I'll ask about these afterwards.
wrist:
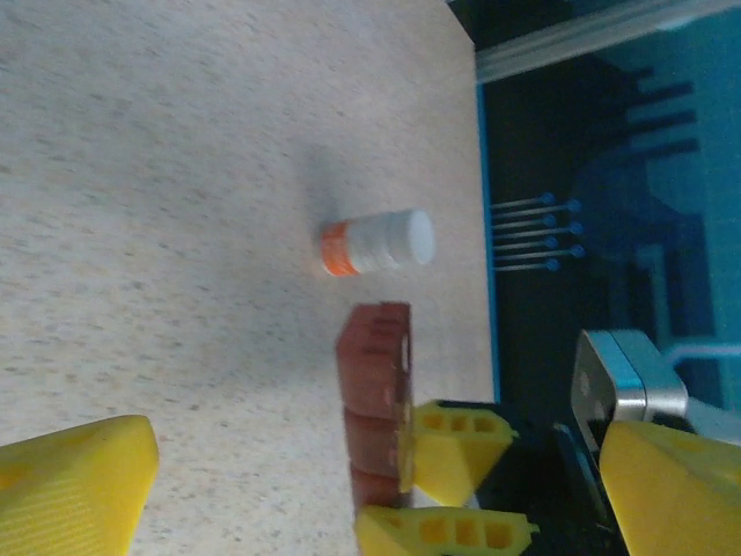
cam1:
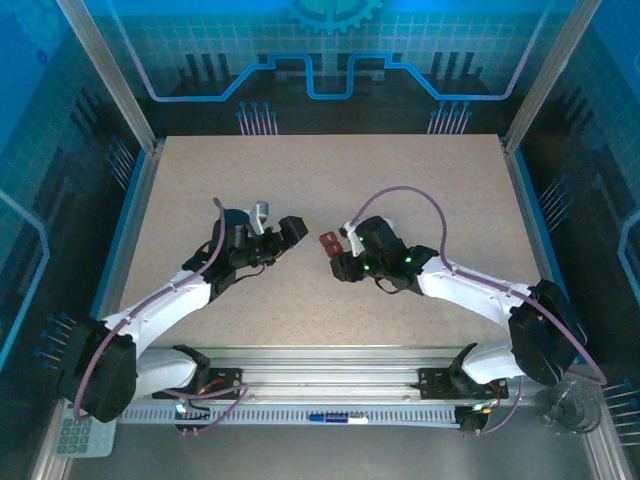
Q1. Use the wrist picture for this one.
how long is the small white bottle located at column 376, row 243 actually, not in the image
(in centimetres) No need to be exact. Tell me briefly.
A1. It measures roughly 9 cm.

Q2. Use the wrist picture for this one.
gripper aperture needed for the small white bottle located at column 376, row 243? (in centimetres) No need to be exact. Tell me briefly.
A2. The small white bottle located at column 376, row 243: about 4 cm.

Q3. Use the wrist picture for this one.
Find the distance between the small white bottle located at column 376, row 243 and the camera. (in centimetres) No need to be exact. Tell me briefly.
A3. That's 32 cm.

